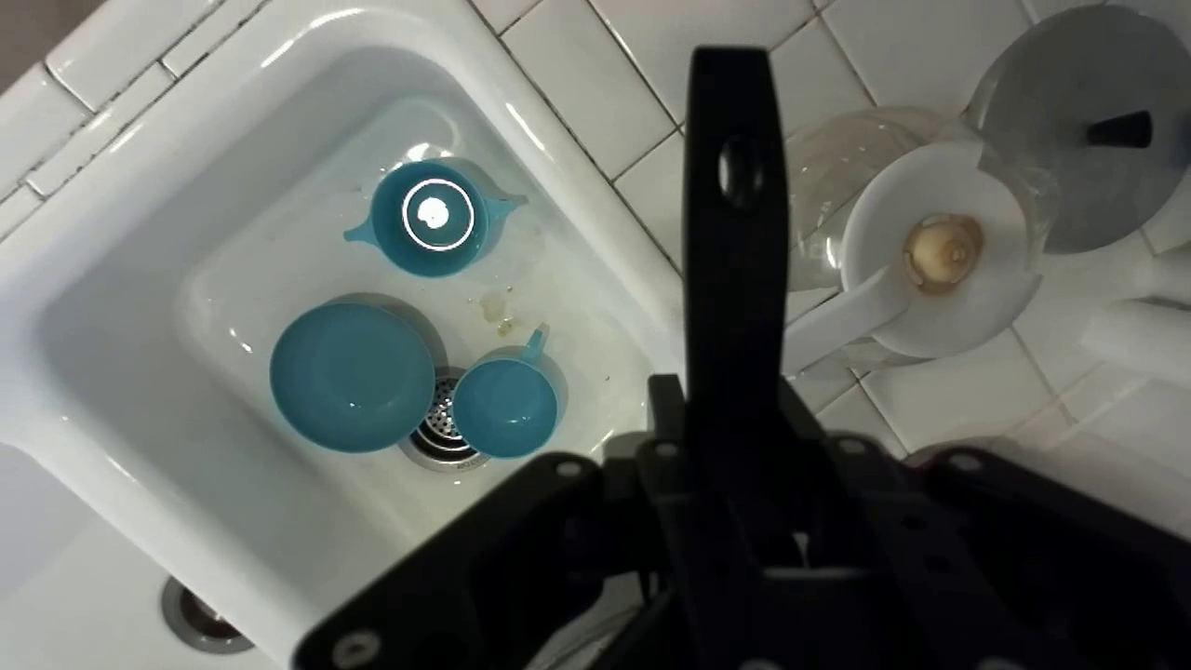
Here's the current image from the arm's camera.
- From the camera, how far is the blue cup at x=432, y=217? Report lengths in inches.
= 23.6
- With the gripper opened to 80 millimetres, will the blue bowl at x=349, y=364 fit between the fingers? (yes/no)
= no
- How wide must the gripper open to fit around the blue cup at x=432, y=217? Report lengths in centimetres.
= 10.0
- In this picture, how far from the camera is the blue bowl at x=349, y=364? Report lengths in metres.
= 0.647
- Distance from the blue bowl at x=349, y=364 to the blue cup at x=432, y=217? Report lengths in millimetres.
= 166
